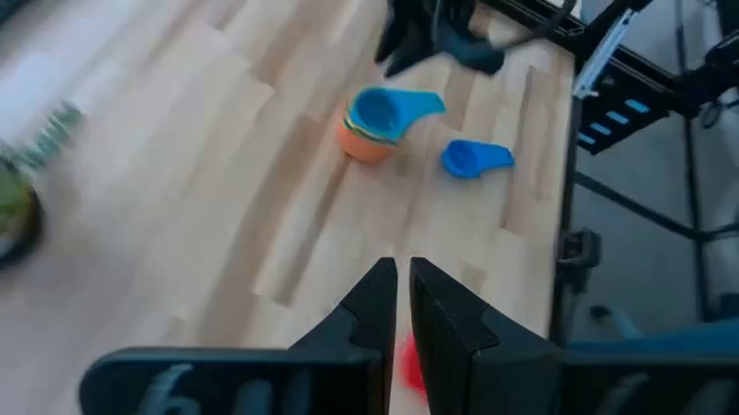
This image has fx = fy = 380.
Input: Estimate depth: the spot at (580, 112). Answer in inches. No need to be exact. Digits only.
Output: 26
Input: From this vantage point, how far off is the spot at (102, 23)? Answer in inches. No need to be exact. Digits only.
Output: 17
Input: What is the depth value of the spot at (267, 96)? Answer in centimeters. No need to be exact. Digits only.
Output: 48
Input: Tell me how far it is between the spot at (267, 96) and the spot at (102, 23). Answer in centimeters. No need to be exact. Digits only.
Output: 21
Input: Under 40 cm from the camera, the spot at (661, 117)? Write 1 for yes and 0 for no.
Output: 0
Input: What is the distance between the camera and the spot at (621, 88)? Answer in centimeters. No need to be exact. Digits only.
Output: 74
